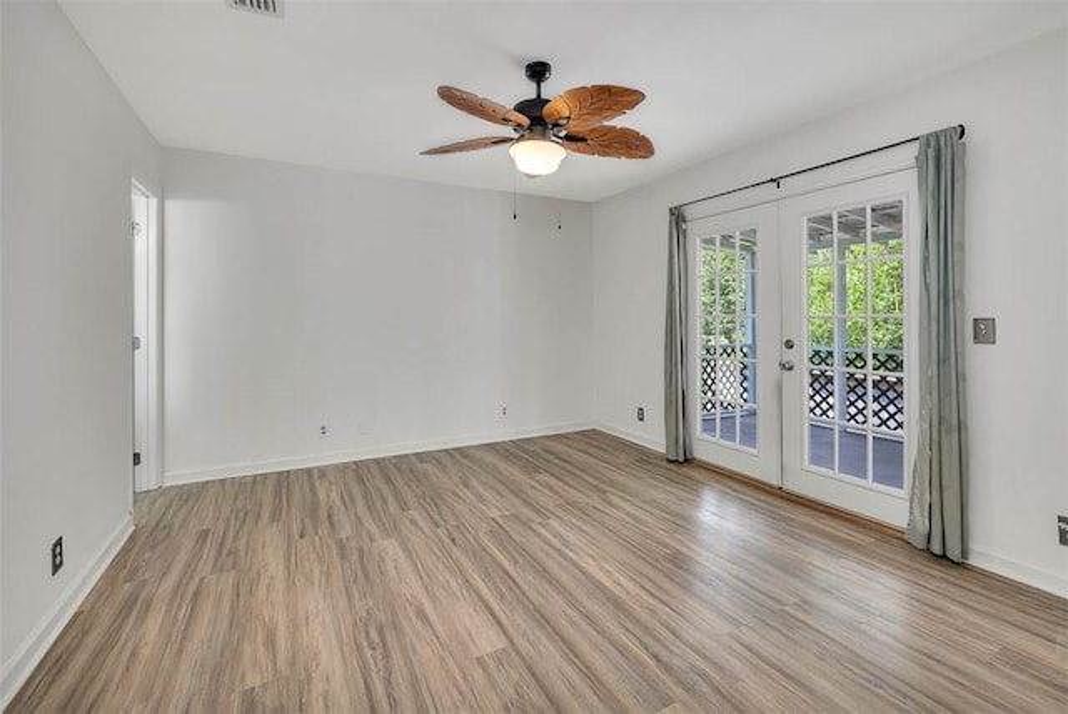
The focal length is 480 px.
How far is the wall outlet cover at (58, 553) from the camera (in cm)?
194.9
